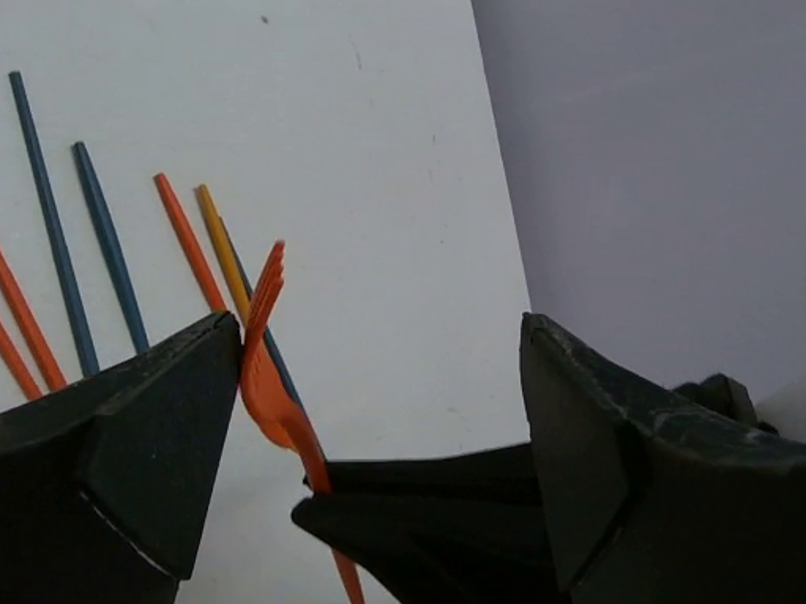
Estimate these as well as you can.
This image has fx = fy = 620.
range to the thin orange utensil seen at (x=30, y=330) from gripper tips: 20.9cm
